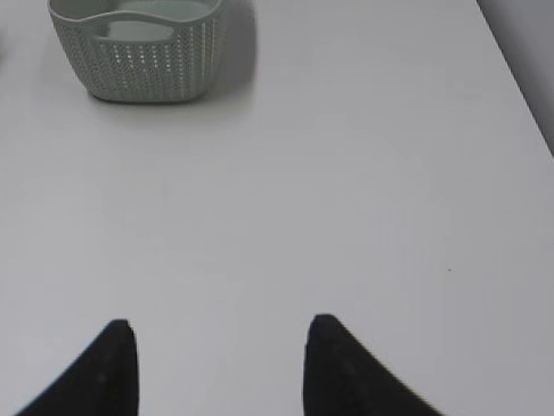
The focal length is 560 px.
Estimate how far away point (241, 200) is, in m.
0.433
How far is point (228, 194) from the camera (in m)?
0.438
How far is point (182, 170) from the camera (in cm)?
45.6
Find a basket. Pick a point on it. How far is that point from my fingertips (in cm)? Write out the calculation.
Where the fingertips would meet: at (224, 360), depth ~ 12.1 cm
Basket: at (139, 47), depth ~ 45.6 cm
Forward = object depth - fingertip depth = 45.6 - 12.1 = 33.5 cm
Right of the fingertips ~ -7.2 cm
Down from the fingertips ~ -18.5 cm
Straight-line distance = sqrt(forward**2 + right**2 + down**2) = sqrt(33.5**2 + (-7.2)**2 + (-18.5)**2) = 38.9 cm
